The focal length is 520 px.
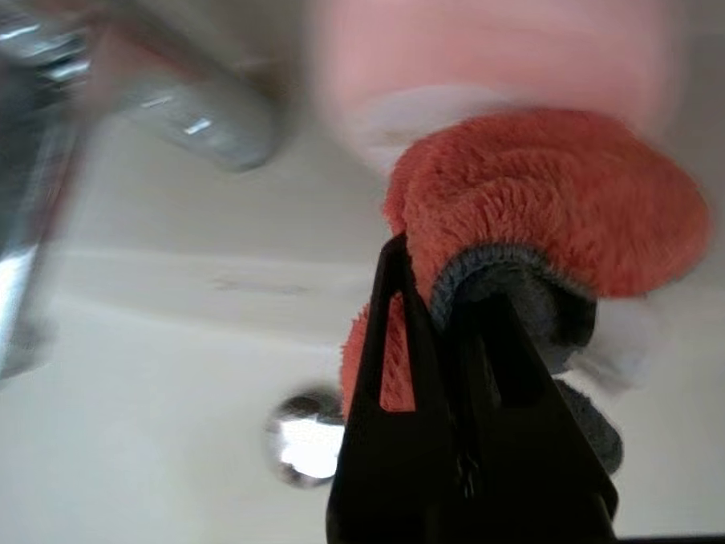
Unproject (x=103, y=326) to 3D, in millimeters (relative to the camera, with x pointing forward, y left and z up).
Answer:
(460, 223, -47)

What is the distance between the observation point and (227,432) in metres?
0.429

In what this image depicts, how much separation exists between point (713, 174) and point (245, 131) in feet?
0.718

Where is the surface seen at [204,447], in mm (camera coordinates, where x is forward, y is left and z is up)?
(434, 130, -145)

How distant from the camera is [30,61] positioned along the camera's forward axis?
0.178 metres

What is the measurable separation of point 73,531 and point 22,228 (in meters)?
0.383

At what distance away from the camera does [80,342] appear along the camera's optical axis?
0.462 m

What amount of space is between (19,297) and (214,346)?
0.274 metres

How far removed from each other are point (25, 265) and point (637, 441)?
313mm

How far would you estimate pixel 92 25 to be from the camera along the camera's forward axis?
0.174 m

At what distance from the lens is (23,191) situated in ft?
0.577

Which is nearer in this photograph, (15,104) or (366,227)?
(15,104)

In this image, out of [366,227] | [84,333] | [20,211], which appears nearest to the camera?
[20,211]

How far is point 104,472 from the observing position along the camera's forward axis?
1.488ft

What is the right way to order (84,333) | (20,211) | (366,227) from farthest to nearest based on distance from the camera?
(84,333)
(366,227)
(20,211)

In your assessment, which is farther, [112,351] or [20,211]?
[112,351]

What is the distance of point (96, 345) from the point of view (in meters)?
0.462

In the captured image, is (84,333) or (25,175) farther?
(84,333)

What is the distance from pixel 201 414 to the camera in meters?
0.439

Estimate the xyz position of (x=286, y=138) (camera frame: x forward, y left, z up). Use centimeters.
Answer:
(29.7, 4.3, 7.6)

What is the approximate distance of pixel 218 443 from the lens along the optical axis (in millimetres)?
431

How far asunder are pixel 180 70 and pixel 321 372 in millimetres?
255

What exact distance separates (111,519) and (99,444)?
0.063 metres
